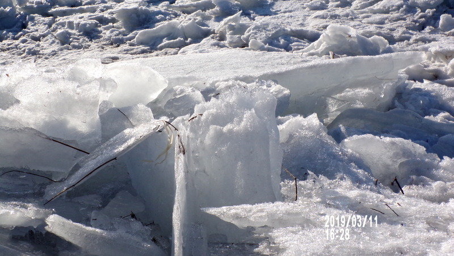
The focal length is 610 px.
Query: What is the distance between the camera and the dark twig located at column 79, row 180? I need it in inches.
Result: 67.6
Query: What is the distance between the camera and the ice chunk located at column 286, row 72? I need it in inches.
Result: 100.7
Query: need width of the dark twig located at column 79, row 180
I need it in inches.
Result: 0.2
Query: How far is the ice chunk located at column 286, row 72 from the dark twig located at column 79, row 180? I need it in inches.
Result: 44.7
